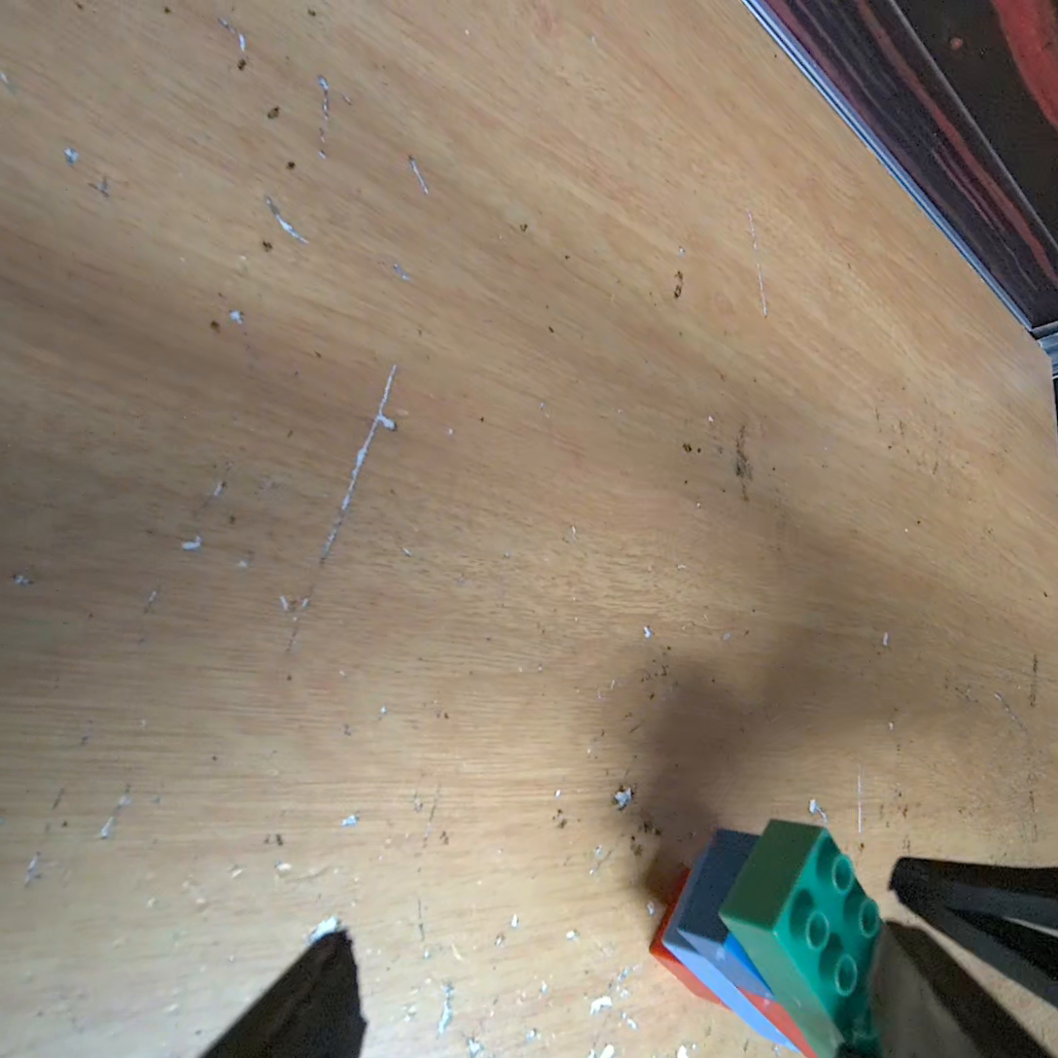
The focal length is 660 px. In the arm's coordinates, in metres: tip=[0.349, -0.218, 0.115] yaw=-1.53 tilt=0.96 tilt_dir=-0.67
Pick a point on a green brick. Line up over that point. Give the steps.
Green brick: at (802, 916)
Spot straight below the gripper: (337, 861)
Gap right in the picture ≈ 0.086 m
Gap up in the picture ≈ -0.013 m
Picture right, in the arm's axes = (cos(yaw), sin(yaw)) = (cos(-1.53), sin(-1.53)) = (0.041, -0.999)
Picture up, in the arm's axes = (-sin(yaw), cos(yaw)) = (0.999, 0.041)
Move = gap right * picture right + gap up * picture up = 0.086 * (0.041, -0.999) + (-0.013) * (0.999, 0.041) = (-0.009, -0.086) m
Goal = tip + move = (0.349, -0.218) + (-0.009, -0.086) = (0.340, -0.304) m
Length of the move = sqrt((-0.009)^2 + (-0.086)^2) = 0.086 m
Lined up to begin with (within 0.02 m)? 0.086 >= 0.02, so no
